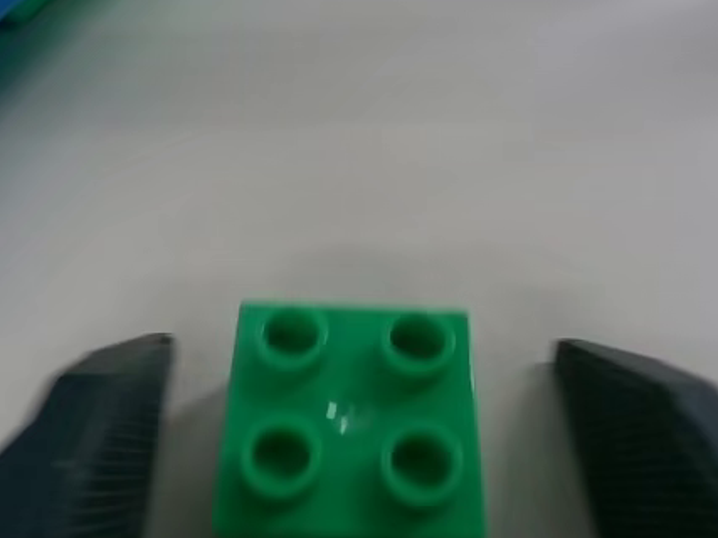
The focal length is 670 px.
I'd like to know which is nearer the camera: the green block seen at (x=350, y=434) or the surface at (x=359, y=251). green block seen at (x=350, y=434)
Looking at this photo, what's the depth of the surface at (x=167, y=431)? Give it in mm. 101
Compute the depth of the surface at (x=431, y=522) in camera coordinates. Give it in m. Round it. 0.08
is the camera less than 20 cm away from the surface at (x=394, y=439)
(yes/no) Yes.
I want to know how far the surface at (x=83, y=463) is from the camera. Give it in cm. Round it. 7
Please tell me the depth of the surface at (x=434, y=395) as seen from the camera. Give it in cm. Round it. 9
